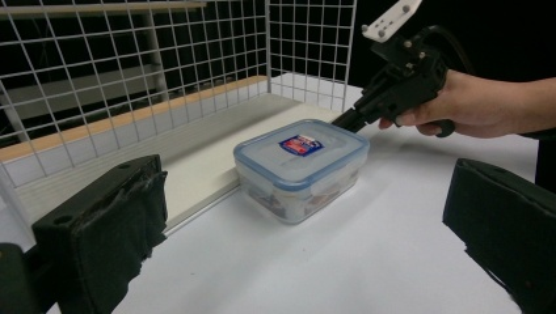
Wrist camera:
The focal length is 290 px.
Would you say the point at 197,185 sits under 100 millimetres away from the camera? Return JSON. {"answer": false}
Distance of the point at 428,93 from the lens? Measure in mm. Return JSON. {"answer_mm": 301}
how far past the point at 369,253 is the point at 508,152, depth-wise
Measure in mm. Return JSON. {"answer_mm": 144}
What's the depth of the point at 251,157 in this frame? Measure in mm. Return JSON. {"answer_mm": 265}
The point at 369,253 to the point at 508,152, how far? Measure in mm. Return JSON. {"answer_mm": 287}
